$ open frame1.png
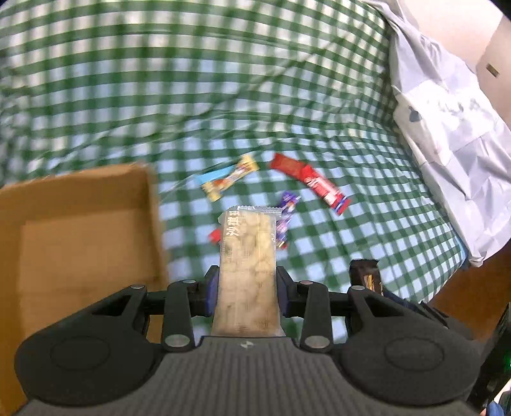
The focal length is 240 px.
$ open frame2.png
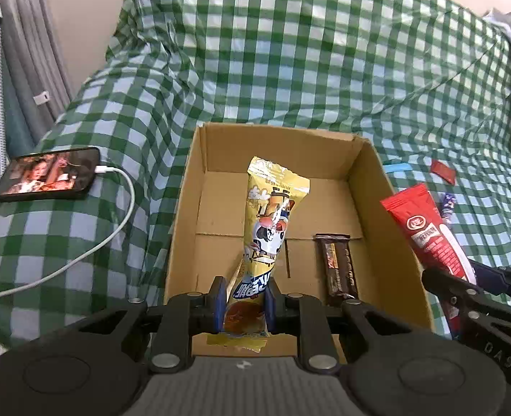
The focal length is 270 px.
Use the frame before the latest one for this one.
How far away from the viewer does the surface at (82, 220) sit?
~0.339 metres.

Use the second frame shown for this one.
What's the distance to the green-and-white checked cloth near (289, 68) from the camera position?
~0.588 metres.

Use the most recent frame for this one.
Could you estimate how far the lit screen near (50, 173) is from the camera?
~0.260 metres.

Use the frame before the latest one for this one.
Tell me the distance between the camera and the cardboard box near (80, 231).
~0.329 metres.

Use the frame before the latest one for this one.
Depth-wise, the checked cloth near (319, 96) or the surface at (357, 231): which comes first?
The surface at (357, 231).

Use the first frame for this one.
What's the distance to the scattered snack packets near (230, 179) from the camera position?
~0.486 metres.

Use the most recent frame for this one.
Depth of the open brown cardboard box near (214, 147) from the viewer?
~0.428 metres.

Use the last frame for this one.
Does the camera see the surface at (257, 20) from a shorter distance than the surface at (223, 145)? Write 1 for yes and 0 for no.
0

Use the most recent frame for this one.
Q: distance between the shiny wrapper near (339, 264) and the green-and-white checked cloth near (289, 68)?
~0.481 metres.

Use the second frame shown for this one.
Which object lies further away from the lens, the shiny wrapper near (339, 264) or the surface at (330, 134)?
The surface at (330, 134).

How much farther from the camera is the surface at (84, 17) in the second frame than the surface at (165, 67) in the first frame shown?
0.133 metres.

